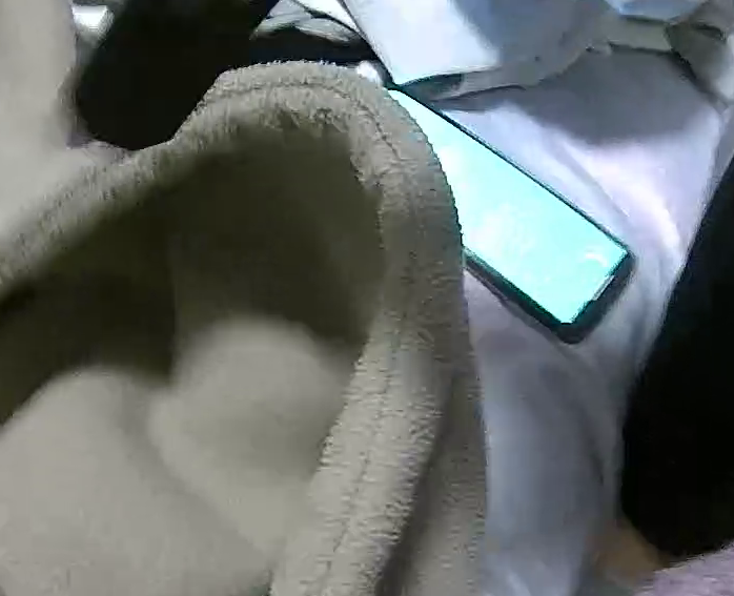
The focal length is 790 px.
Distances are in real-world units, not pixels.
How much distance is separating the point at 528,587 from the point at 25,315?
0.192 m

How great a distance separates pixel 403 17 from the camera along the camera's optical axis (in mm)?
402

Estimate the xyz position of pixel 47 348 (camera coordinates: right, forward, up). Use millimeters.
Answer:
(-100, 234, -14)

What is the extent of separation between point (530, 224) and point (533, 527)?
13.9cm

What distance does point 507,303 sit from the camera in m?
0.333

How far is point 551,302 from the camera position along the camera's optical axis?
1.060 ft

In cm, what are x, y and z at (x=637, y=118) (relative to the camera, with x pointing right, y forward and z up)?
(16.7, 46.1, 11.6)

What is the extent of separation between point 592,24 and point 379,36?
146 millimetres

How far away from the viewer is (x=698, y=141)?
0.469 metres

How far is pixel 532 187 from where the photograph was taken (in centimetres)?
36.5

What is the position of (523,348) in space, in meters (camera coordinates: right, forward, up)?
(0.064, 0.320, -0.019)

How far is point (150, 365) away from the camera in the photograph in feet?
0.771

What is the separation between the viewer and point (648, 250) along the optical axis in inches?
15.09

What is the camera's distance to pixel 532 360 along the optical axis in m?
0.318

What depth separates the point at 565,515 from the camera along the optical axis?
0.909 feet

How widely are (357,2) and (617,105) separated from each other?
0.174 m
